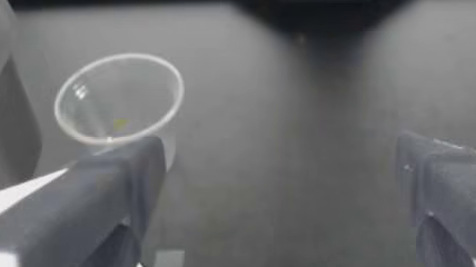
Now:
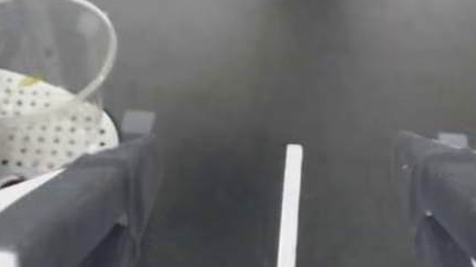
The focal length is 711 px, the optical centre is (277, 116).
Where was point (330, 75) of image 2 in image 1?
[350, 194]
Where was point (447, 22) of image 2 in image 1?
[459, 129]
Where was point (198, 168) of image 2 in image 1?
out of view
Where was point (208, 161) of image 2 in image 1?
out of view
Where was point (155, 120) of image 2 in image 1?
[185, 257]
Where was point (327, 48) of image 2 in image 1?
[345, 167]
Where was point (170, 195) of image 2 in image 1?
out of view
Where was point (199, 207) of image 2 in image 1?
out of view
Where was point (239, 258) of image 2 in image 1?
out of view
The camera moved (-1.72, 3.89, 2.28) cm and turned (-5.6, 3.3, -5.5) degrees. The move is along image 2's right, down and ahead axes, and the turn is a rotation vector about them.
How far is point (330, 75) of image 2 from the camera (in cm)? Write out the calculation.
In image 1: (350, 194)
Lens distortion: small
Corrected for the turn = (350, 194) rotated by (5.6, -3.3, 5.5) degrees = (304, 129)
Parallax in y = 129 − 75 = 54 px
Pixels from centre = 129 − 116 = 13 px
Depth = (focal length × move down − pixels from centre × move ahead) ÷ parallax = (711 × 3.89 − 13 × 2.28) ÷ 54 = (2765.79 − 29.64) ÷ 54 = 2736.15 ÷ 54 = 50.7 cm
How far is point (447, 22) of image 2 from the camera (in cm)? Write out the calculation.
In image 1: (459, 129)
Lens distortion: small
Corrected for the turn = (459, 129) rotated by (5.6, -3.3, 5.5) degrees = (418, 75)
Parallax in y = 75 − 22 = 53 px
Pixels from centre = 75 − 116 = -41 px
Depth = (focal length × move down − pixels from centre × move ahead) ÷ parallax = (711 × 3.89 − (-41) × 2.28) ÷ 53 = (2765.79 − (-93.48)) ÷ 53 = 2859.27 ÷ 53 = 53.9 cm
